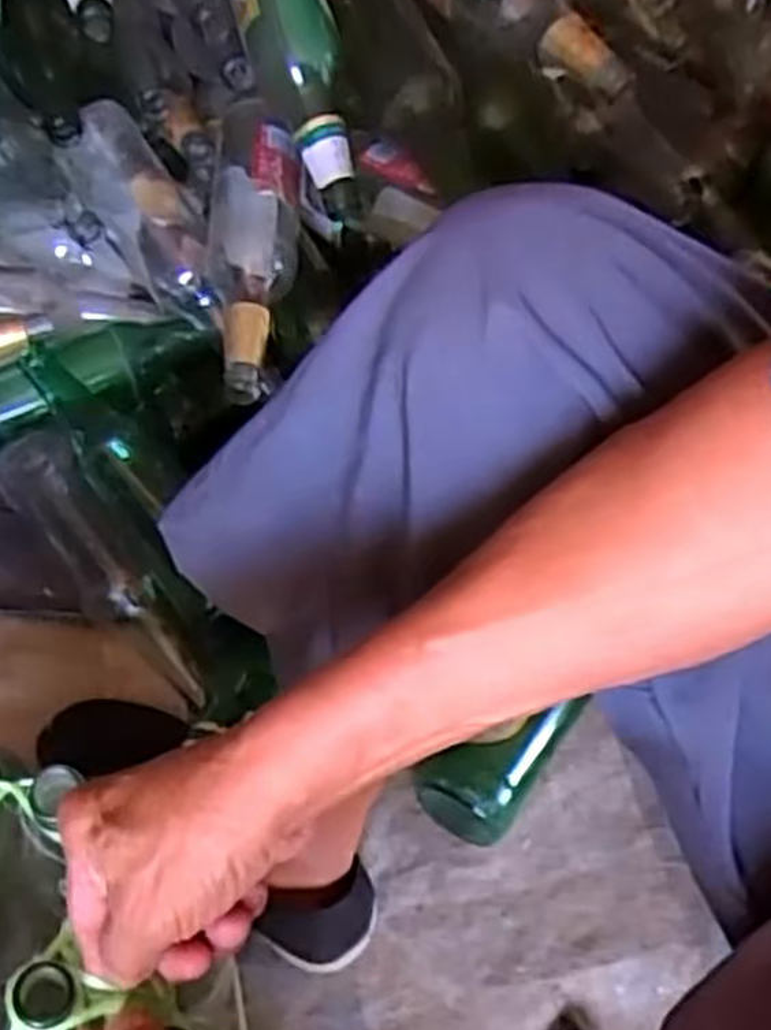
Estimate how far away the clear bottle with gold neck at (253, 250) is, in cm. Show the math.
Endpoints: (253, 96), (253, 402)
Physical size ≈ 22.7 cm
Size in the image = 402 − 96 = 306 px
Focal length ≈ 1020 px
Distance = focal length × physical size ÷ size in the image = 1020 × 22.7 ÷ 306 = 75.7 cm
